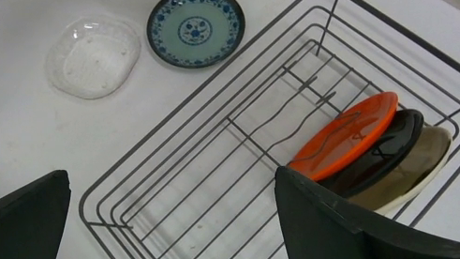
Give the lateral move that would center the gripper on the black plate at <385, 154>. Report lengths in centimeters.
Right by 19.4 centimeters.
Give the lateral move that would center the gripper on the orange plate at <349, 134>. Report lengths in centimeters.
Right by 18.1 centimeters.
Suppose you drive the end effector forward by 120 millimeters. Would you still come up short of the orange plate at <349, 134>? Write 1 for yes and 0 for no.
1
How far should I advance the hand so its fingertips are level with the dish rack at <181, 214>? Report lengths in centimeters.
14.2 centimeters.
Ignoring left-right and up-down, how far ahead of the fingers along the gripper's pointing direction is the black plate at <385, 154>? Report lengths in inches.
4.7 inches.
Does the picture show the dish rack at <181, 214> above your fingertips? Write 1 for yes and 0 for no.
0.
